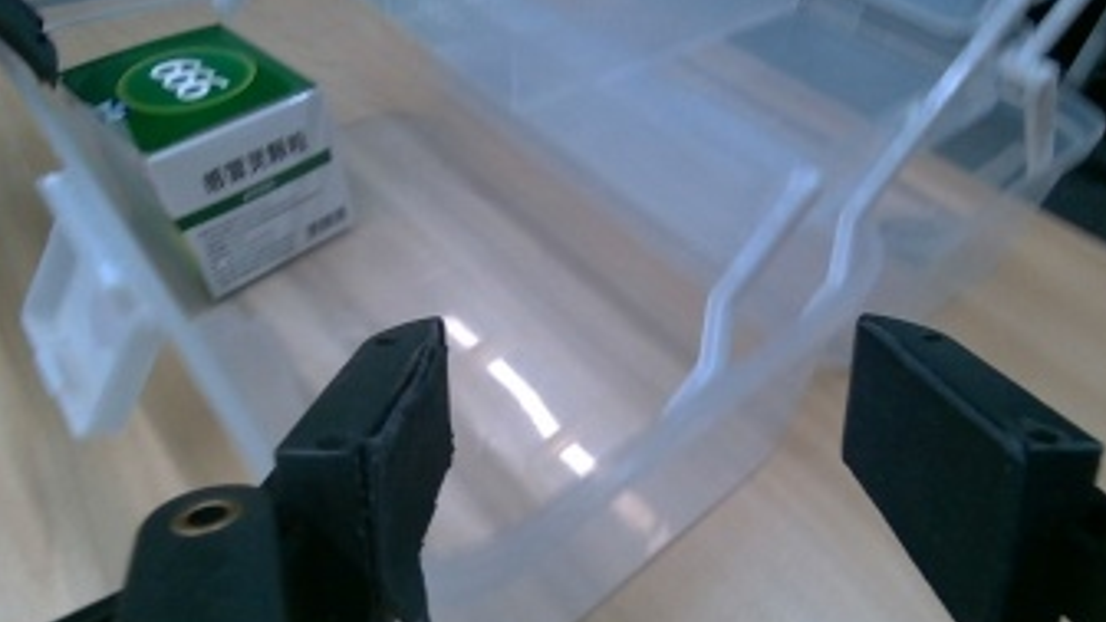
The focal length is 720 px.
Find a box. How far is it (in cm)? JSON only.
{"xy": [212, 116], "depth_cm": 28.6}
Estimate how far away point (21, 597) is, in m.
0.229
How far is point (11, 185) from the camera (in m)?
0.365
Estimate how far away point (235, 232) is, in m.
0.309
